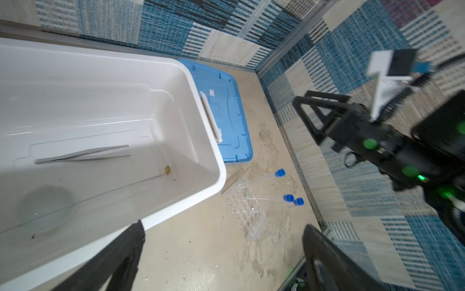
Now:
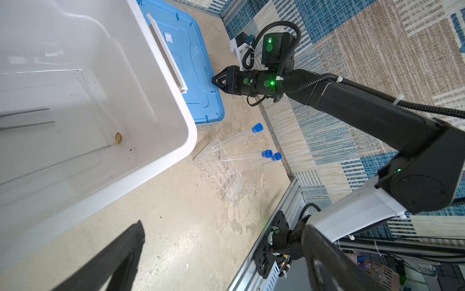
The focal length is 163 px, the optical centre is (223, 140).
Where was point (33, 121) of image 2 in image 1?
[118, 154]
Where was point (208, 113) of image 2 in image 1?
[238, 154]
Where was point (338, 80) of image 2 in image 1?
moved
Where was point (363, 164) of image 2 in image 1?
[409, 224]
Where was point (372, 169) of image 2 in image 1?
[421, 231]
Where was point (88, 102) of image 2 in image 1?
[151, 142]
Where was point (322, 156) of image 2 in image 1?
[358, 207]
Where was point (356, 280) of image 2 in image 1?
on the gripper
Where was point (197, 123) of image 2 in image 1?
[227, 162]
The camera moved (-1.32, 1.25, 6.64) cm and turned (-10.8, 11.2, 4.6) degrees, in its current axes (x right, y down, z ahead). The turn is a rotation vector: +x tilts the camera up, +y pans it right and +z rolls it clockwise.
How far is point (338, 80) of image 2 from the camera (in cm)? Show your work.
In image 1: it moved, so can't triangulate
Depth by eye ≈ 31.6 cm
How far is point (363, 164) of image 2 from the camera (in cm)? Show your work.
In image 1: (409, 224)
Lens distortion: small, but non-square pixels can throw off triangulation
Depth by eye ≈ 56.0 cm
